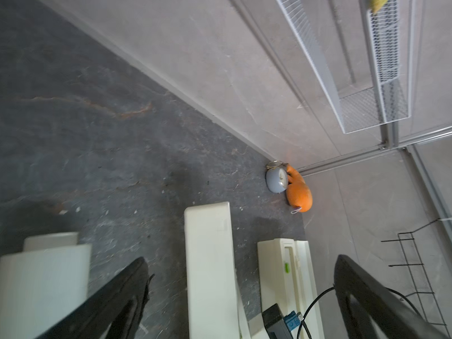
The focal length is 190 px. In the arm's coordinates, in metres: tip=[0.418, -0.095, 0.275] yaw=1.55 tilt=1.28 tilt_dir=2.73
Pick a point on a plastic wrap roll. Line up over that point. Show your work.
Plastic wrap roll: pixel (41, 278)
Going straight down, the gripper lands at: (88, 288)
Error right in the picture ≈ -0.042 m
Error up in the picture ≈ 0.004 m
Picture right, in the arm's axes = (cos(yaw), sin(yaw)) = (cos(1.55), sin(1.55)) = (0.021, 1.000)
Picture up, in the arm's axes = (-sin(yaw), cos(yaw)) = (-1.000, 0.021)
Move = error right · picture right + error up · picture up = -0.042 · (0.021, 1.000) + 0.004 · (-1.000, 0.021) = (-0.005, -0.042) m
New position = tip + move = (0.418, -0.095) + (-0.005, -0.042) = (0.413, -0.137) m
Length of the move = √((-0.005)² + (-0.042)²) = 0.042 m
Lined up before moving (within 0.02 m)? 0.042 ≥ 0.02, so no
